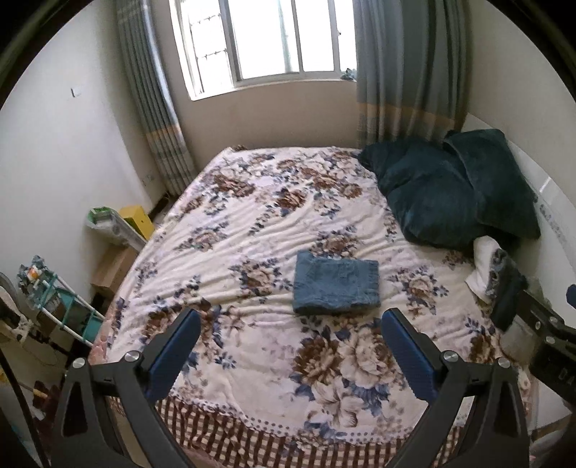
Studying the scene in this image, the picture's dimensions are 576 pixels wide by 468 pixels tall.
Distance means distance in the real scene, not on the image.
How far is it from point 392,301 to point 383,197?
0.57 metres

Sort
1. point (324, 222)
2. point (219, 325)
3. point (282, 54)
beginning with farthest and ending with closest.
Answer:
1. point (282, 54)
2. point (324, 222)
3. point (219, 325)

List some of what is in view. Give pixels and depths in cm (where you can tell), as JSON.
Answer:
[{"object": "blue denim pants", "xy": [336, 283], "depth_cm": 69.8}, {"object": "rack", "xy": [64, 306]}, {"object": "floral bedspread", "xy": [251, 223], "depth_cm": 97.5}]

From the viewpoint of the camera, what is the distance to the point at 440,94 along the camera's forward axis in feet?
3.31

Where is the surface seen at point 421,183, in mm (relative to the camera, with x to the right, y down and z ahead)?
(565, -259, 801)

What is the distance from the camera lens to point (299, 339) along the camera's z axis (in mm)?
602

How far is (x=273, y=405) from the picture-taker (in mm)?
475

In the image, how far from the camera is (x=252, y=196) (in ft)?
3.68

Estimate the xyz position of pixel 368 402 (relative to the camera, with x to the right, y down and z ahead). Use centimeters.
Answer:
(21.3, 42.7, 45.8)

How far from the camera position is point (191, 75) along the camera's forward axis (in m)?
1.39

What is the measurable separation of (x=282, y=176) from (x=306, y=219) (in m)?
0.40

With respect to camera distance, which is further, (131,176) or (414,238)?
(131,176)

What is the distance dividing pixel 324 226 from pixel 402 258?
34.6 cm

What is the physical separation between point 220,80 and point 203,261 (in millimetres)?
1693

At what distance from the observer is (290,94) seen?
137.2 cm

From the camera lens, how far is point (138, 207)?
149.2cm

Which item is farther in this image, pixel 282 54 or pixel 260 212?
pixel 282 54

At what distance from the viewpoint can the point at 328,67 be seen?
1287mm
